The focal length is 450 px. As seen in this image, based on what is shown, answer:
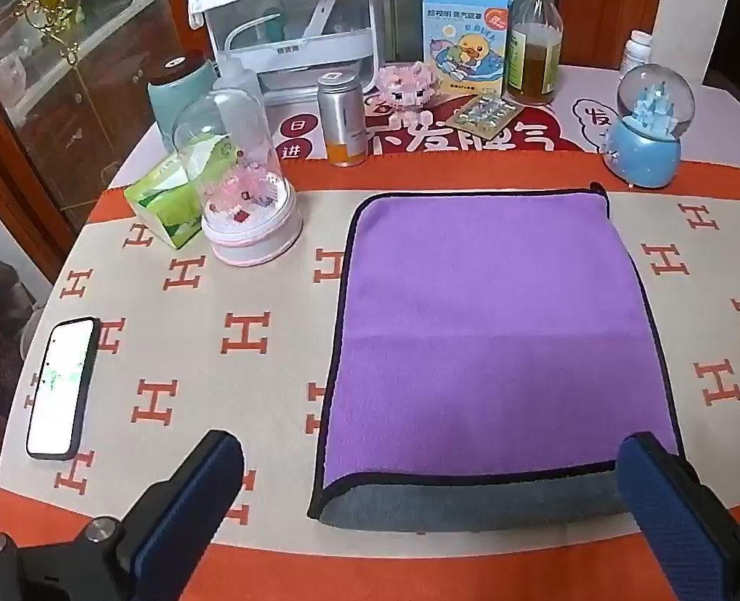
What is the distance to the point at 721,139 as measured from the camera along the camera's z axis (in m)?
0.528

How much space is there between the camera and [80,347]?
0.407 m

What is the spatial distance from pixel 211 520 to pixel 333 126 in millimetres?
469

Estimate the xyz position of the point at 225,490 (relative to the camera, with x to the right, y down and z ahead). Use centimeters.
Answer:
(-3.7, 4.7, 10.1)

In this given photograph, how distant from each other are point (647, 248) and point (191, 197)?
49.6 cm

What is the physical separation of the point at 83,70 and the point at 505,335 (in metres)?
1.671

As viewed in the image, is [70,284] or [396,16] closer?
[70,284]

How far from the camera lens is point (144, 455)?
34.1 cm

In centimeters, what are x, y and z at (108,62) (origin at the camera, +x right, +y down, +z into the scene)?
(-102.2, -89.0, 131.0)

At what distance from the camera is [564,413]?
1.047 ft

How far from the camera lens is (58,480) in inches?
12.96

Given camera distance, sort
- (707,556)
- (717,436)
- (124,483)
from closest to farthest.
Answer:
(707,556)
(717,436)
(124,483)

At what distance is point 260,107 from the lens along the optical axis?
37.3cm

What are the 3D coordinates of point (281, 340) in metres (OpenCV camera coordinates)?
(-0.080, 0.035, 0.396)

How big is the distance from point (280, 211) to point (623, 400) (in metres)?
0.358

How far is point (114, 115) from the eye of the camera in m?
1.284

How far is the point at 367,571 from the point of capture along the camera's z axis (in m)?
0.272

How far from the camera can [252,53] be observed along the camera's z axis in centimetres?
55.5

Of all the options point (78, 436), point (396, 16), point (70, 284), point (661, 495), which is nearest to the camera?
point (661, 495)

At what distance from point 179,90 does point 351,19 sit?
0.833ft

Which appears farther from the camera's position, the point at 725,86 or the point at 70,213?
the point at 725,86

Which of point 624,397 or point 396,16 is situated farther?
point 396,16

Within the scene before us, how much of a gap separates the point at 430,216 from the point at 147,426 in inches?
13.58
